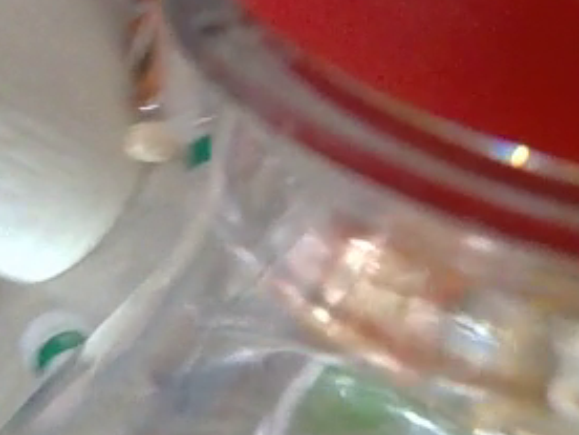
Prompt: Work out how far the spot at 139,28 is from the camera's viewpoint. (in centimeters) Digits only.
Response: 55.3

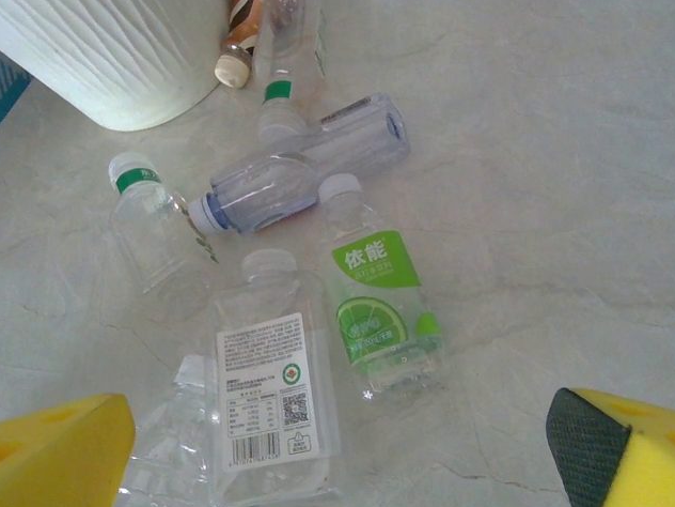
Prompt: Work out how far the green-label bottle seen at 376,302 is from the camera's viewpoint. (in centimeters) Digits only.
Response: 24.8

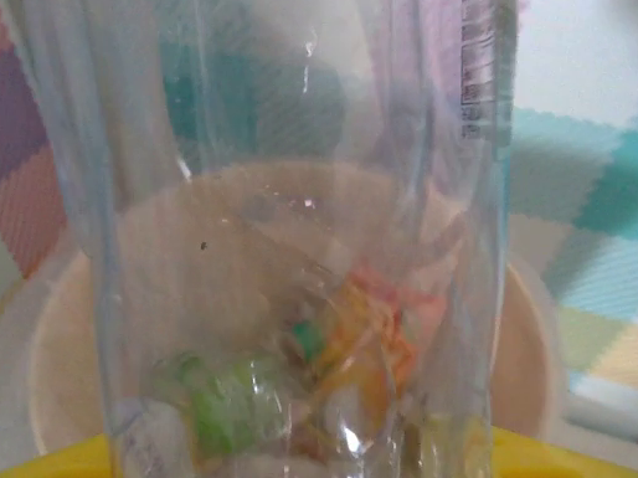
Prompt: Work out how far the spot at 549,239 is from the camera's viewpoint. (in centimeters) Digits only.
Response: 39.9

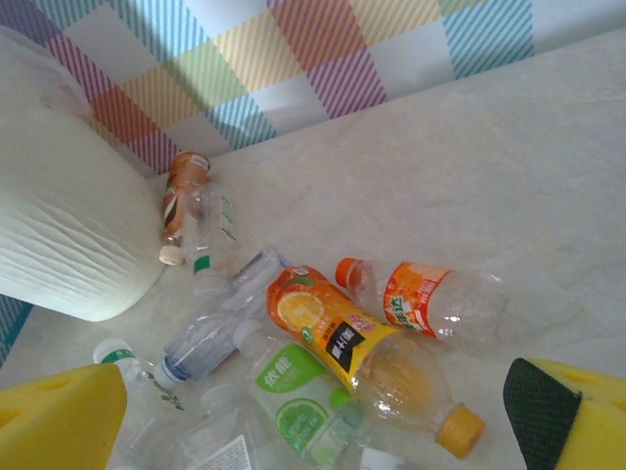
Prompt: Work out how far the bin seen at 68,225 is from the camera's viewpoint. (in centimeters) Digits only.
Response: 43.1

